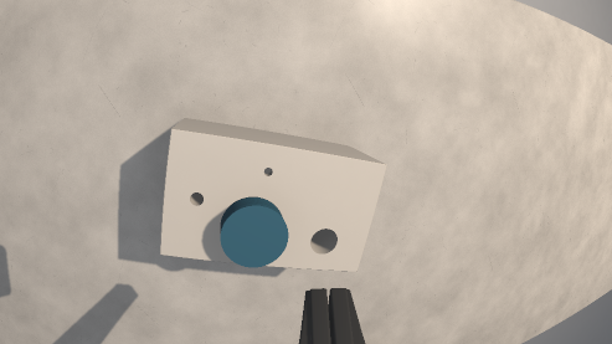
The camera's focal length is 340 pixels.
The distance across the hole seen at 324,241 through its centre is 0.018 m.
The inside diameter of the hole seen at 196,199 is 0.008 m.
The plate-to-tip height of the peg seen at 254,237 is 0.015 m.
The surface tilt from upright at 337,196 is 90 degrees.
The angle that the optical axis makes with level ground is 70 degrees.
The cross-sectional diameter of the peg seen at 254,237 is 0.039 m.
